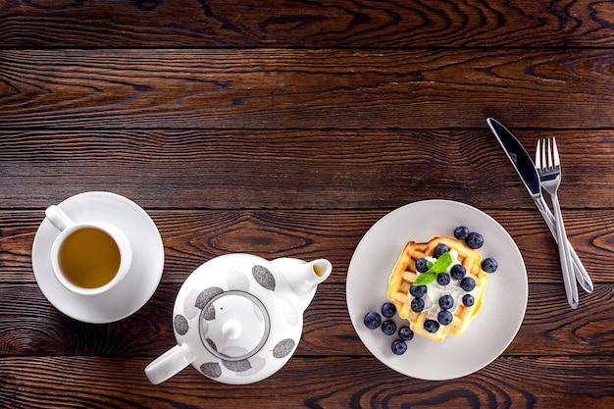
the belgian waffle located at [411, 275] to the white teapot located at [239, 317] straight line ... 21.6 centimetres.
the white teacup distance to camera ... 103.0 centimetres.
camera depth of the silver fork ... 112.3 centimetres.
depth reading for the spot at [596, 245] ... 113.8 centimetres.
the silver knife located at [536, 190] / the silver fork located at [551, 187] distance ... 2.0 centimetres.
